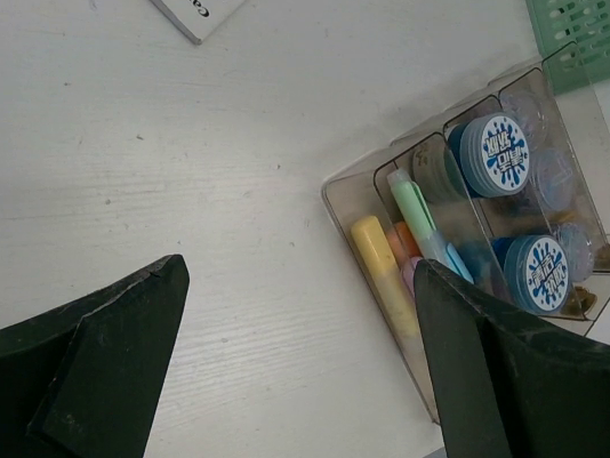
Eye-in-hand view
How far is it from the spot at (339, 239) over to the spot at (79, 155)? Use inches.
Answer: roughly 7.2 inches
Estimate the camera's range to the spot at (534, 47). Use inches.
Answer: roughly 19.5 inches
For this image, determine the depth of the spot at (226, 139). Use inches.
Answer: roughly 11.7 inches
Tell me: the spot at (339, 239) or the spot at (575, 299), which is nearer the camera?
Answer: the spot at (339, 239)
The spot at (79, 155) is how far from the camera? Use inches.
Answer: roughly 9.9 inches
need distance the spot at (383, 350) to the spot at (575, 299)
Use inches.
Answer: roughly 7.7 inches
